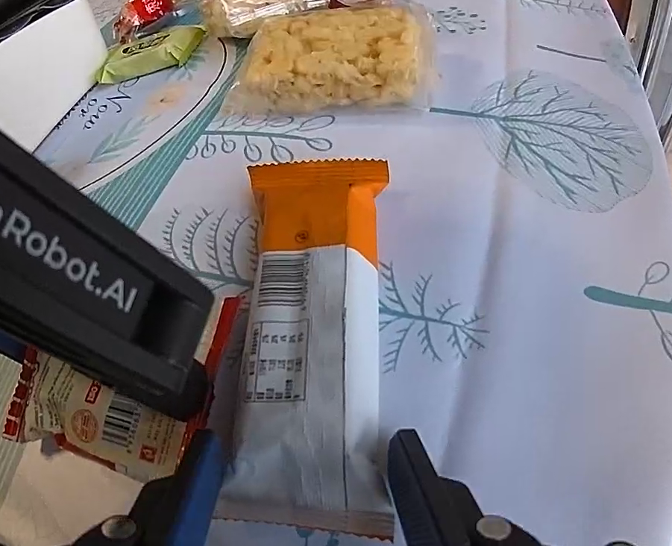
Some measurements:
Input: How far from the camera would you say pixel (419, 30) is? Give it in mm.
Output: about 196 millimeters
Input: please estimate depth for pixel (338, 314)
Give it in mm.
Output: about 124 millimeters
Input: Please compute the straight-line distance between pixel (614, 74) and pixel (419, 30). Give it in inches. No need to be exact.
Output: about 5 inches
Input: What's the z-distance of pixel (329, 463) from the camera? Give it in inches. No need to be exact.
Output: about 4 inches
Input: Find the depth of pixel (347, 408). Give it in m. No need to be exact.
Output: about 0.11 meters
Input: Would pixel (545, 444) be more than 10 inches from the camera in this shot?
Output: no
